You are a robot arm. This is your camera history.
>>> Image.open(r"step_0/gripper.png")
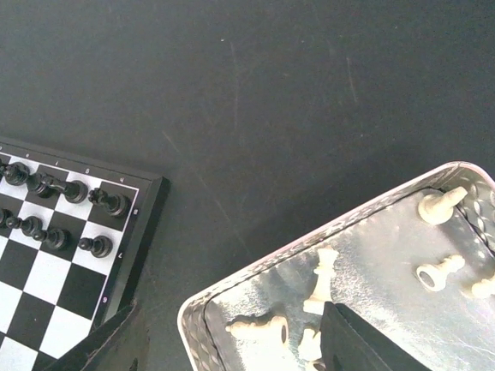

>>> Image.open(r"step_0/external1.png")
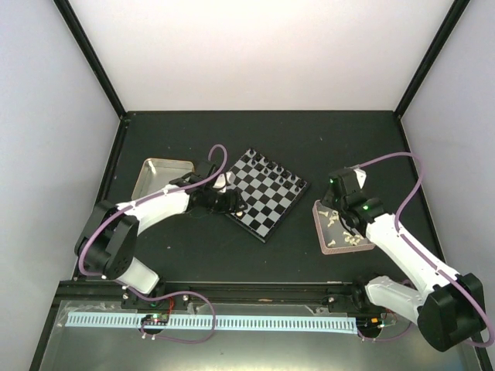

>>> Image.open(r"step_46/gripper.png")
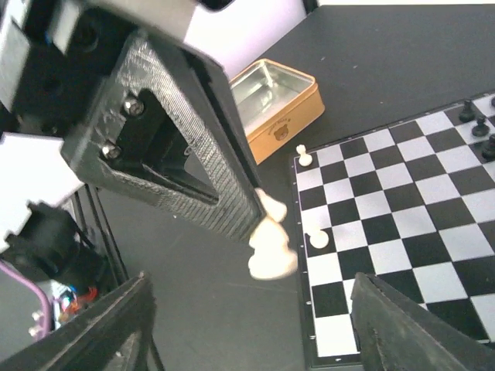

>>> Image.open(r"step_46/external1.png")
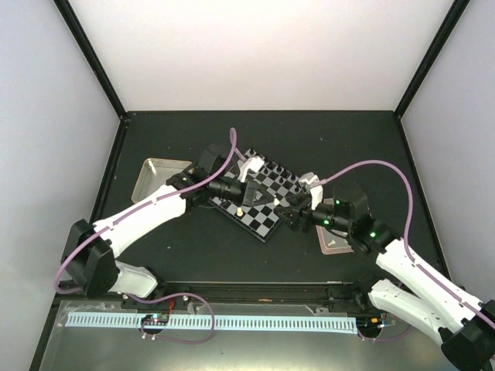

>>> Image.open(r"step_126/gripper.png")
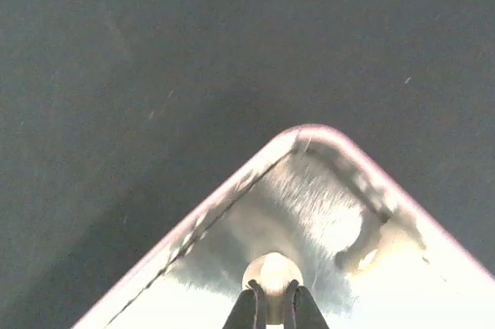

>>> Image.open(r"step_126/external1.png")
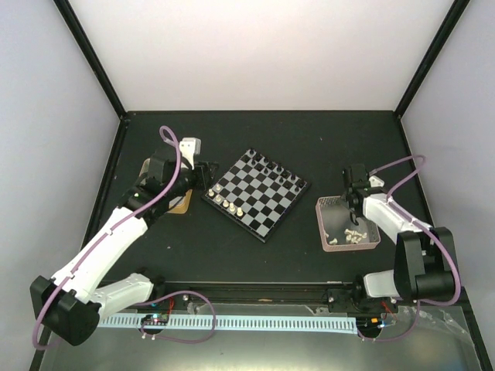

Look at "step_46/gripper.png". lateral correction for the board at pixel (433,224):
right
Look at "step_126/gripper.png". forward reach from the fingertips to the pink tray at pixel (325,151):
0.06 meters
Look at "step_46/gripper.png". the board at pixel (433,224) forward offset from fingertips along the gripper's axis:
0.17 meters
